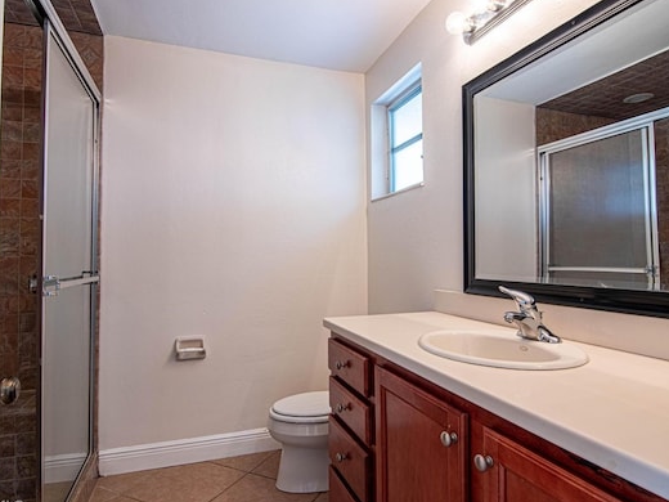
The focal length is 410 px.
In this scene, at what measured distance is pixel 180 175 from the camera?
232 cm

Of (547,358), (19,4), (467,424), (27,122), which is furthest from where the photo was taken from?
(27,122)

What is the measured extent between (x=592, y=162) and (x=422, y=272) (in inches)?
37.7

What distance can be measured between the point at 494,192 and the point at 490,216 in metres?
0.09

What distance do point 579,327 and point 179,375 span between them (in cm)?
200

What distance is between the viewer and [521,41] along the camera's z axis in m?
1.40

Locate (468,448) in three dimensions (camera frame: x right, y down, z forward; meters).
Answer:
(0.28, 0.42, 0.85)

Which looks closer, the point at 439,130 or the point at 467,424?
the point at 467,424

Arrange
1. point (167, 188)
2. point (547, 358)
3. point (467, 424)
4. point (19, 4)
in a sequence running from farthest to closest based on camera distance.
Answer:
point (167, 188) > point (19, 4) > point (547, 358) > point (467, 424)

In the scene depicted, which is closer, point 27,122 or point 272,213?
point 27,122

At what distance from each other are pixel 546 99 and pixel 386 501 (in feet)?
4.51

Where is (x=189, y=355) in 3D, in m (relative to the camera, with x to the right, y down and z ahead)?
(-0.80, 0.58, 2.28)

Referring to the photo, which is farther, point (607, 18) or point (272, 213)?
point (272, 213)

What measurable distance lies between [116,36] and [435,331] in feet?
7.38

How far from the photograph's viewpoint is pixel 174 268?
2.30 meters

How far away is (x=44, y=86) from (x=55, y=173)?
0.30m

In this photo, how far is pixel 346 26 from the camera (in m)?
2.12

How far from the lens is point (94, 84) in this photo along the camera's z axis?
206cm

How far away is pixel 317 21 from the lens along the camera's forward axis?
207 cm

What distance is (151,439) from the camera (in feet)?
7.36

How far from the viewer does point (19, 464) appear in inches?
69.2

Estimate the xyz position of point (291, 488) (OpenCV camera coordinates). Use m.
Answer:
(-0.21, 1.14, 1.96)

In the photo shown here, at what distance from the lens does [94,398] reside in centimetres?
214
